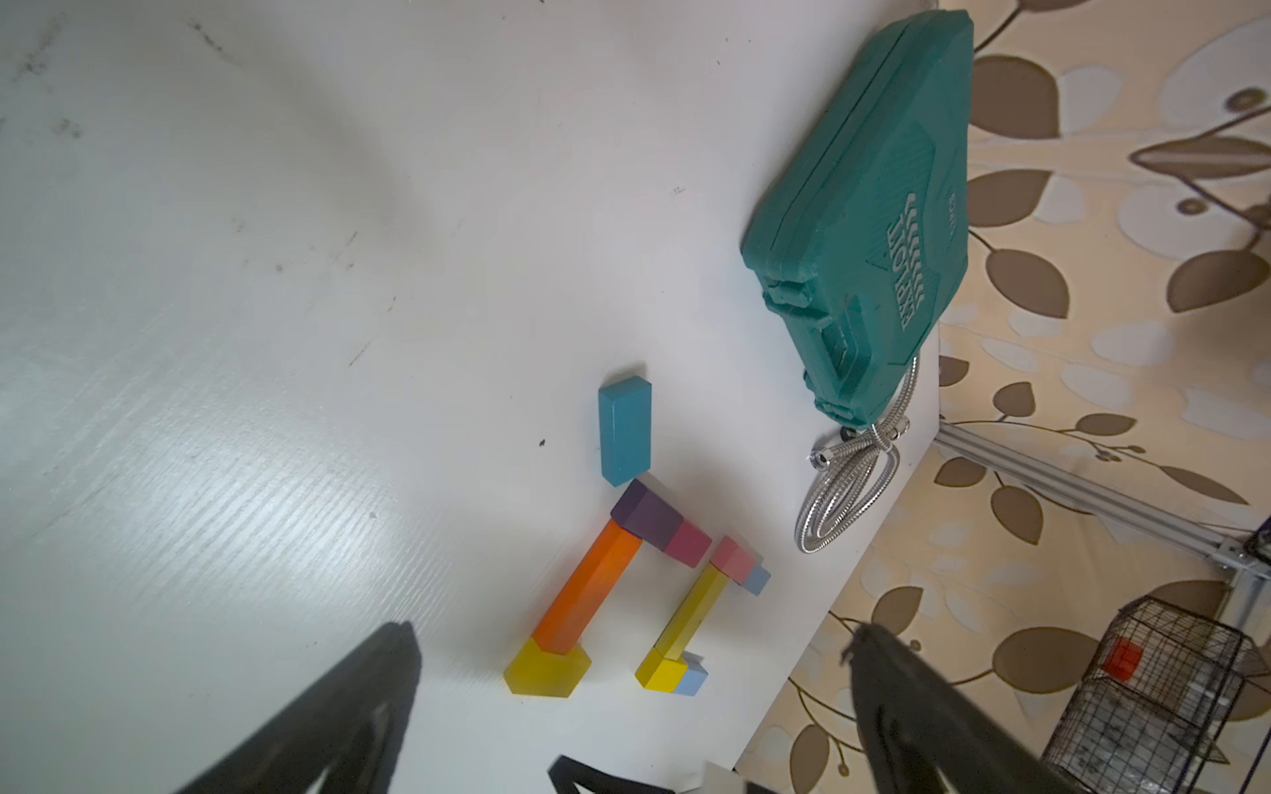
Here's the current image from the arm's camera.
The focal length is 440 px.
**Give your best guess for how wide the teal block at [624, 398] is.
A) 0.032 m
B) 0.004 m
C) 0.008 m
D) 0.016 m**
A)

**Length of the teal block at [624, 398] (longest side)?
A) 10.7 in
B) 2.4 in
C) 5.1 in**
B)

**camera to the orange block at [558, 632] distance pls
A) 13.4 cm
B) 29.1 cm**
B)

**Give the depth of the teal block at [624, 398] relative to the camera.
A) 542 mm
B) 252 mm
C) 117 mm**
B)

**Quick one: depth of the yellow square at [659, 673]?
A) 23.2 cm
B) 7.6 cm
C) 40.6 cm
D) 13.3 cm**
C)

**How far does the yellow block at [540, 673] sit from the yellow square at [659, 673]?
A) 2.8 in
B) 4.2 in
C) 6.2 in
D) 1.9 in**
C)

